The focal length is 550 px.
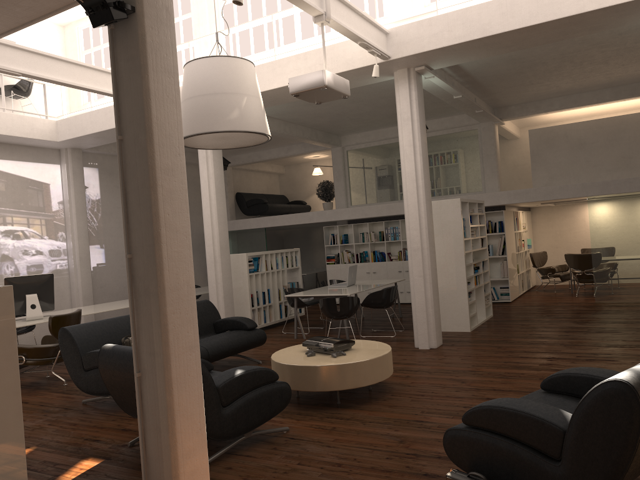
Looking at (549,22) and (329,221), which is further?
(329,221)

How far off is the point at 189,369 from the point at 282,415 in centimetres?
250

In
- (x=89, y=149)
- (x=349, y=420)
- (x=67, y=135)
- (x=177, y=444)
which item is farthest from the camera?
(x=89, y=149)

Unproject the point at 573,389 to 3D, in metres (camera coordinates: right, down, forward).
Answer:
(2.12, 1.25, 4.64)

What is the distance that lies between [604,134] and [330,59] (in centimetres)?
865

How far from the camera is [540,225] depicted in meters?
18.5

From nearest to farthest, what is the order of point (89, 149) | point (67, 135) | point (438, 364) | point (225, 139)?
1. point (225, 139)
2. point (438, 364)
3. point (67, 135)
4. point (89, 149)

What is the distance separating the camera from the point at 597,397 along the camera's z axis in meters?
3.31

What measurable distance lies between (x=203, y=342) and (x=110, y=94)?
488 centimetres

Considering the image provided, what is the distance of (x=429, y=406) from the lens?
6.60 m

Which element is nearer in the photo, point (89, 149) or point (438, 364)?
point (438, 364)

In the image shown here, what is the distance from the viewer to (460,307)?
11.2 meters

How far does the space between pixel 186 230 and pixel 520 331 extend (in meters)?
8.20

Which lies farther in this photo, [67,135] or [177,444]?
[67,135]

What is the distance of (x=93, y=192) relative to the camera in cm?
1551

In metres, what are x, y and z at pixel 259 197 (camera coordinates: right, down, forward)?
(-2.33, -1.65, 21.40)

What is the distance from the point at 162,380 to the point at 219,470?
4.57 feet

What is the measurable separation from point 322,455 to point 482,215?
8841 millimetres

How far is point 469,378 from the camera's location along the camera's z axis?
7.70m

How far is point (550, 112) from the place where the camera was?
14719mm

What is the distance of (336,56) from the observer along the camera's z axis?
9.73 m

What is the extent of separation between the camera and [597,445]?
10.9 ft

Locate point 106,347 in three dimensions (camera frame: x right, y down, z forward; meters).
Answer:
(-2.26, 1.14, 5.87)
